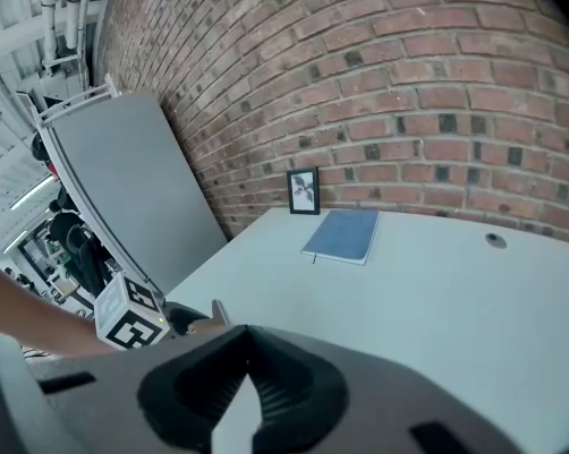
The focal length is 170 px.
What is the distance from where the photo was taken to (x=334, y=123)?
1.434 feet

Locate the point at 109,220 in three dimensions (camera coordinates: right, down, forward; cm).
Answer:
(-70.5, -4.8, 48.3)

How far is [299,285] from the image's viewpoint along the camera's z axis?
340mm

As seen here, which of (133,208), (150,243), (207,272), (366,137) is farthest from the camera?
(150,243)

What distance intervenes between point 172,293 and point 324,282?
1.388ft

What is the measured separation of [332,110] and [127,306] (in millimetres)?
572

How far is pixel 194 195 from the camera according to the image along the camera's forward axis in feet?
2.670

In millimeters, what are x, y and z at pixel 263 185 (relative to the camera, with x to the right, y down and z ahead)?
(-83, -173, 696)

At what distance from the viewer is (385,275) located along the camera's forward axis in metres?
0.303

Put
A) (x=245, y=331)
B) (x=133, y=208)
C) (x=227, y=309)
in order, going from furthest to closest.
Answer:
(x=133, y=208), (x=227, y=309), (x=245, y=331)

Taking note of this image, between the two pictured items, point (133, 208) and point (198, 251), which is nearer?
point (133, 208)

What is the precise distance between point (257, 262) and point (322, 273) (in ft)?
0.578

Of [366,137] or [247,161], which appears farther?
[247,161]

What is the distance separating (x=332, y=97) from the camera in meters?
0.398

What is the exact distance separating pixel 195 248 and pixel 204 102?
70.5 centimetres

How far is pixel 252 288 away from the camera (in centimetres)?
36.5

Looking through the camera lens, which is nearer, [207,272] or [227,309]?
[227,309]

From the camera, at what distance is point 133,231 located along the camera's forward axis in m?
0.568

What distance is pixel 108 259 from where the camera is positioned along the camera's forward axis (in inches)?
31.17

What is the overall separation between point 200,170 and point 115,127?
0.476 meters

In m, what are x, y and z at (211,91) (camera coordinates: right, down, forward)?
(-0.255, -0.534, 0.536)

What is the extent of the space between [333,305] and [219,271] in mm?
321

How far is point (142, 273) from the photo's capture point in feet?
1.968
